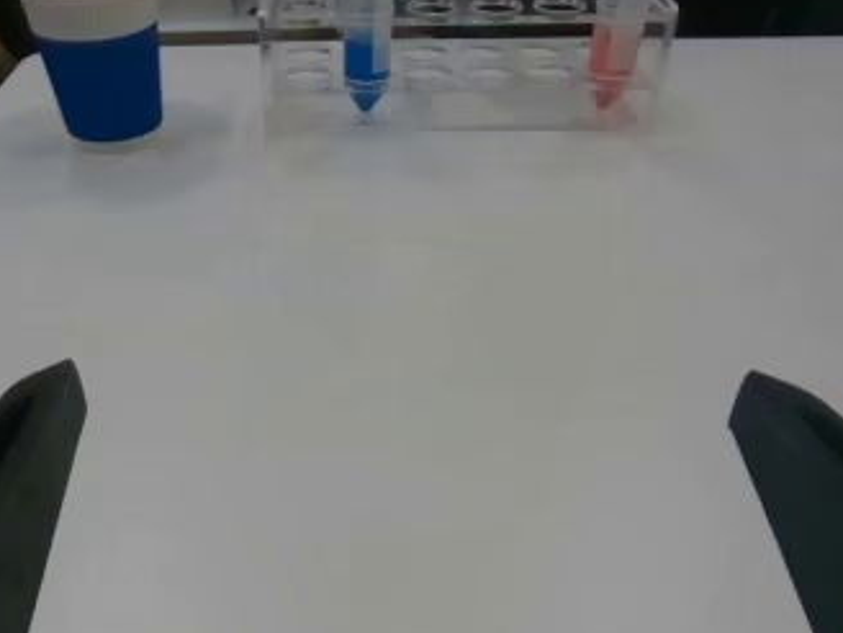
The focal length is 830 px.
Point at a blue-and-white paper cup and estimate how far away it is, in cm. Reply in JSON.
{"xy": [106, 29], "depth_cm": 44.6}
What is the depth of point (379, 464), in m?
0.307
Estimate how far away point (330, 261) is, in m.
0.407
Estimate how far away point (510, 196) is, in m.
0.452
